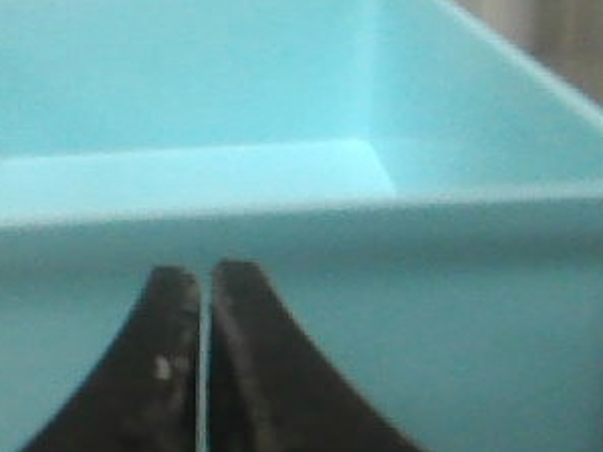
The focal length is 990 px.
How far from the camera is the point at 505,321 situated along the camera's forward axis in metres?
0.214

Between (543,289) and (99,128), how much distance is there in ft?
1.061

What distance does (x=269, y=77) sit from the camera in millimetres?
493

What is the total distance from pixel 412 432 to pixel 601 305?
0.158 ft

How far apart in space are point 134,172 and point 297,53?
101 millimetres

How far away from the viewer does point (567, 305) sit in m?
0.213

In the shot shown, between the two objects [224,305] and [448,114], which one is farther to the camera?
[448,114]

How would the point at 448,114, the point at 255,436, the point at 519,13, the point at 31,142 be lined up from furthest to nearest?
the point at 519,13 → the point at 31,142 → the point at 448,114 → the point at 255,436

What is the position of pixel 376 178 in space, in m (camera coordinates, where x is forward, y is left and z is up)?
(0.465, -0.034, 0.022)

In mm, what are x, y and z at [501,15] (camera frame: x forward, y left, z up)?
(668, -133, 140)

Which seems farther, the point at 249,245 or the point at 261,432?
the point at 249,245

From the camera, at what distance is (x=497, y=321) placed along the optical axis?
0.213 metres

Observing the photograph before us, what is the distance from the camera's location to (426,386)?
0.721ft

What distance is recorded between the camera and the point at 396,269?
8.05 inches

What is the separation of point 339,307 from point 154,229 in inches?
1.65

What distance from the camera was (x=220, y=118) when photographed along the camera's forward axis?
49.8 cm

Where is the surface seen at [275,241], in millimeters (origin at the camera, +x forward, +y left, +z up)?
(198, 5, -3)

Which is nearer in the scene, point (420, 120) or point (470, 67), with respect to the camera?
point (470, 67)

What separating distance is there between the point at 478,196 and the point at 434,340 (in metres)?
0.033

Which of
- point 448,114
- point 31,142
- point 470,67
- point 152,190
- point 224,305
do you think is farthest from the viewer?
point 31,142

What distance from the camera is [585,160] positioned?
249mm

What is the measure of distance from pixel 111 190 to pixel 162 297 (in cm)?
36.0

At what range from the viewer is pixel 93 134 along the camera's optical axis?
49.2 cm
